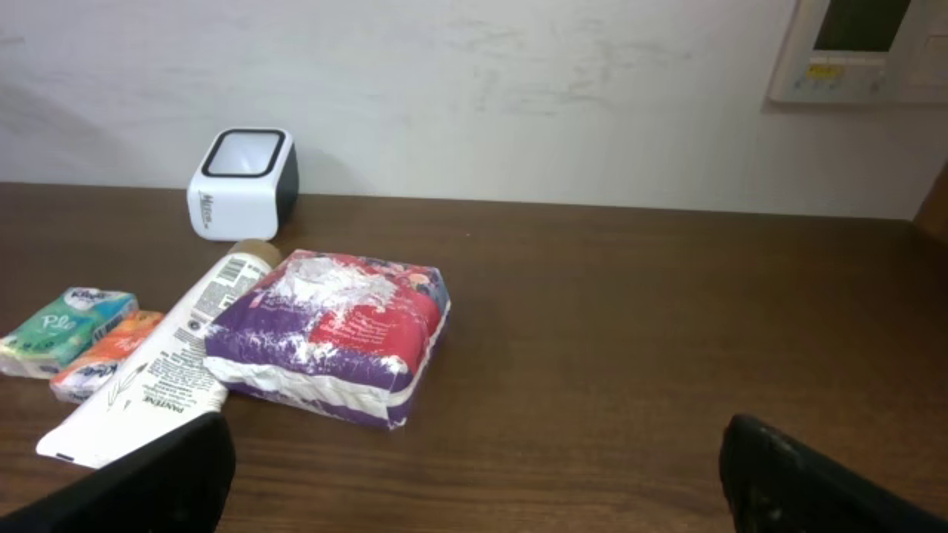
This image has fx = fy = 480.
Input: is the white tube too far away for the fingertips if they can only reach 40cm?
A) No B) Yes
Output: A
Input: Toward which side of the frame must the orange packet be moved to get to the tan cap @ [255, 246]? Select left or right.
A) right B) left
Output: A
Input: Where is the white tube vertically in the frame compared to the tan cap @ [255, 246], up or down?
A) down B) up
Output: A
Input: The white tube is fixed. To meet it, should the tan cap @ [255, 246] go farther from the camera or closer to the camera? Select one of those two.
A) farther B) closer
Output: B
